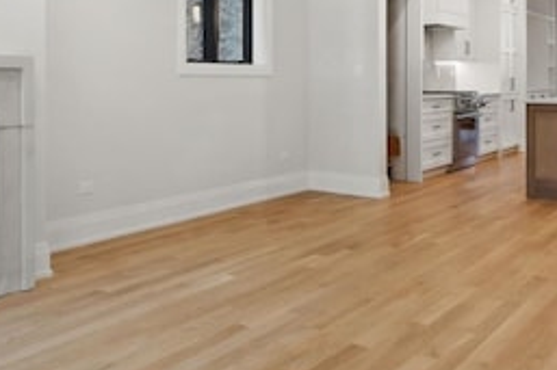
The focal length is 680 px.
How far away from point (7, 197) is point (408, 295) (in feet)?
6.82

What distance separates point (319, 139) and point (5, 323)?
13.6 ft

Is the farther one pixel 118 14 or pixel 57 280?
pixel 118 14

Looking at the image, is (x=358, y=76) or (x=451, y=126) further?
(x=451, y=126)

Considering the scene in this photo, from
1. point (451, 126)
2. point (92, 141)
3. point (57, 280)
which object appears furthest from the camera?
point (451, 126)

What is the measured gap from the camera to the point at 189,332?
297 cm

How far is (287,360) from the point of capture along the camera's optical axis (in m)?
2.75

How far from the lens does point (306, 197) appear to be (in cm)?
628

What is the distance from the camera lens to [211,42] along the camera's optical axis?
18.2 feet

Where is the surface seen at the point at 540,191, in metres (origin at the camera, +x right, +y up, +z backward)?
(2.31, -0.02, -6.57)

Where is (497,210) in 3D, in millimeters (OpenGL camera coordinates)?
(1740, -175, -5926)

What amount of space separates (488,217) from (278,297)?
271cm

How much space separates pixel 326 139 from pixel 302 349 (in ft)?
12.9

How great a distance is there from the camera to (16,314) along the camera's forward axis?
10.2 feet

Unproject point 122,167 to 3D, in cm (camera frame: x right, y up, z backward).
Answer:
(-110, 12, -464)

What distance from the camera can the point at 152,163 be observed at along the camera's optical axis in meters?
4.90

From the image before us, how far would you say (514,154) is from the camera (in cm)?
1027

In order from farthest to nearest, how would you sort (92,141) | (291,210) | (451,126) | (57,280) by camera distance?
(451,126), (291,210), (92,141), (57,280)

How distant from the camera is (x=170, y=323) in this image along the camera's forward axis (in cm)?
306

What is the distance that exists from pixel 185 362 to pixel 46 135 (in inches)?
77.1

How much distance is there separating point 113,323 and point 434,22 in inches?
247

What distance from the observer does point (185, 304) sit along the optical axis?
10.9 ft

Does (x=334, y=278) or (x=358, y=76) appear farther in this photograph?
(x=358, y=76)
